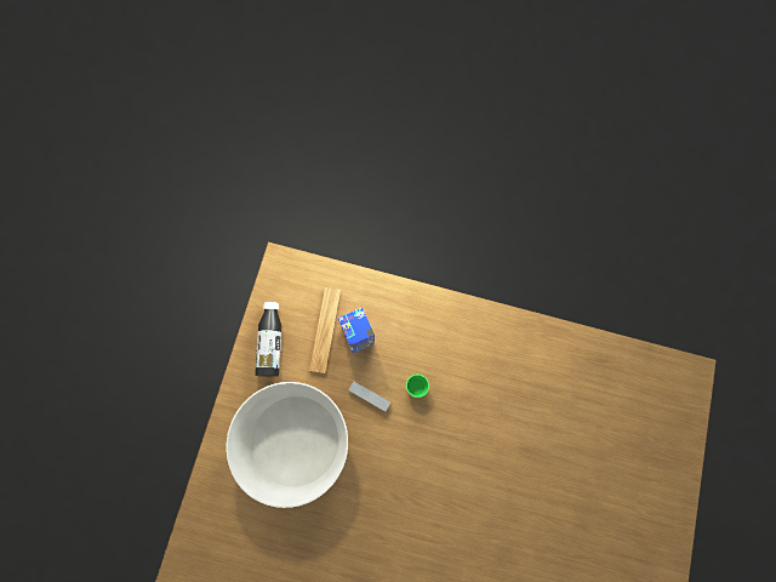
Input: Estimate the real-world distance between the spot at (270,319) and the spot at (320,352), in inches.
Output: 5
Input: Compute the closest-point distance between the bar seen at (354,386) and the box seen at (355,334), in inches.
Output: 2
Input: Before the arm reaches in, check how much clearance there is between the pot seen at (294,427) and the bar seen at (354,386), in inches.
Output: 2
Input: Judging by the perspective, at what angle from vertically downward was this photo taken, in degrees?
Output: 13
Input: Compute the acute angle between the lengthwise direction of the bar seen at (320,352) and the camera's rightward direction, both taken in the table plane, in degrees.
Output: 81
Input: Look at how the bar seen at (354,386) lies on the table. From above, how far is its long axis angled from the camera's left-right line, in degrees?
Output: 29
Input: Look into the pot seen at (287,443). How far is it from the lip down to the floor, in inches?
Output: 4
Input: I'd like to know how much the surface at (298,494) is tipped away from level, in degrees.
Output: 78
